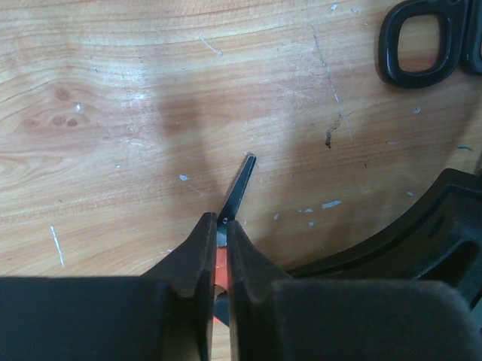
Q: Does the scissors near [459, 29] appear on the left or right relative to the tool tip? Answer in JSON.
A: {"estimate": "right"}
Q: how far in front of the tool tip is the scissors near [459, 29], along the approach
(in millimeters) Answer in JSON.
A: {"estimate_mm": 42}
